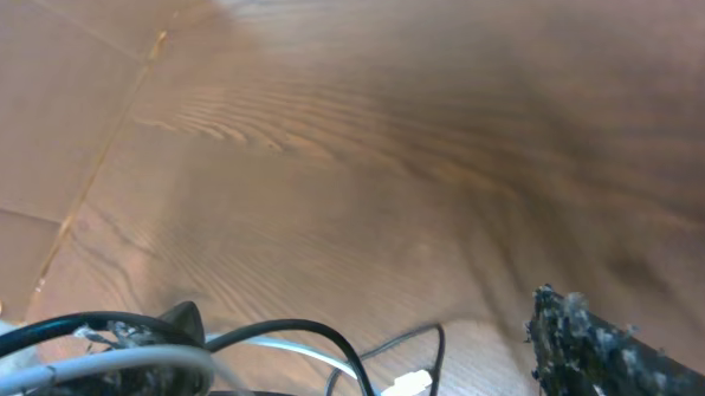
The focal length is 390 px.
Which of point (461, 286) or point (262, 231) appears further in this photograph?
point (262, 231)

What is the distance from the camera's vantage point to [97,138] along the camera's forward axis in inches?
32.24

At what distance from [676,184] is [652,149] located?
2.4 centimetres

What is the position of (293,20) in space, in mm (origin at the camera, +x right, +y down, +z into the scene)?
(-80, -242, 523)

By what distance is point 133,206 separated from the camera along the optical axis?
632mm

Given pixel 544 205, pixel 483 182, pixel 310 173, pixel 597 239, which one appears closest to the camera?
pixel 597 239

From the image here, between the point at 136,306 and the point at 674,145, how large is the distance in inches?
22.89

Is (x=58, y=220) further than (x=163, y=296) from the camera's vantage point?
Yes

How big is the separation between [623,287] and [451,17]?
0.868ft

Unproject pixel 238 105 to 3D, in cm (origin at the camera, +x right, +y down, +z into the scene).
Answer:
(-15.8, -12.8, 53.3)

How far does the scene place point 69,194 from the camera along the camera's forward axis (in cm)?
81.3

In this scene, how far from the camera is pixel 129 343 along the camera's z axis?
0.249 ft

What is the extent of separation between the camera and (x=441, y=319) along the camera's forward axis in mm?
258

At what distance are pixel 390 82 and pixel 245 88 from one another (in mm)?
258

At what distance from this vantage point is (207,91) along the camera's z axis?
0.61m

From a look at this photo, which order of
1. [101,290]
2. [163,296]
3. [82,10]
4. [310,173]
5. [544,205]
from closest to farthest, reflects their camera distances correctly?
[544,205], [310,173], [163,296], [101,290], [82,10]

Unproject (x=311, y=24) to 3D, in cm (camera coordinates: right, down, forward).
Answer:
(-5.2, -22.3, 49.2)

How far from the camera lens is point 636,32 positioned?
24.5 centimetres

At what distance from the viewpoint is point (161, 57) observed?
0.82m

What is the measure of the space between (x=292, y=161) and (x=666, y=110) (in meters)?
0.32

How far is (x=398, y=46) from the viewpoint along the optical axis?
378 mm

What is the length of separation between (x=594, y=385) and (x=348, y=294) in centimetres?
23.9

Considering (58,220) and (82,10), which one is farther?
(58,220)
